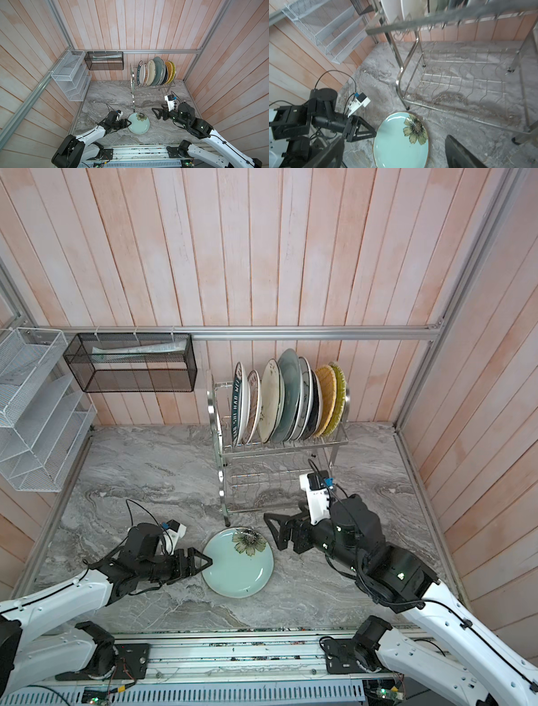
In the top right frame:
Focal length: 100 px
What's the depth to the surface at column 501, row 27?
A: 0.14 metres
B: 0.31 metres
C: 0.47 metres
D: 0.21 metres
C: 0.47 metres
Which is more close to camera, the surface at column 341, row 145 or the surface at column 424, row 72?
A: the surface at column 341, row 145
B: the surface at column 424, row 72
A: the surface at column 341, row 145
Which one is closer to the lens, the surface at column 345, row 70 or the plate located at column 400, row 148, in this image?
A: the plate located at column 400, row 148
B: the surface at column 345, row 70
A: the plate located at column 400, row 148
